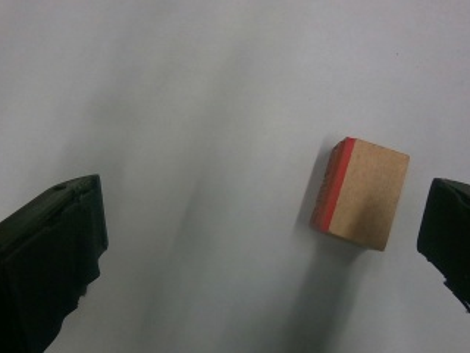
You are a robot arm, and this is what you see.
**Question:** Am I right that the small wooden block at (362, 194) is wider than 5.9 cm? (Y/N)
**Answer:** N

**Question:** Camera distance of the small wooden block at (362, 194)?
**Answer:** 4.3 in

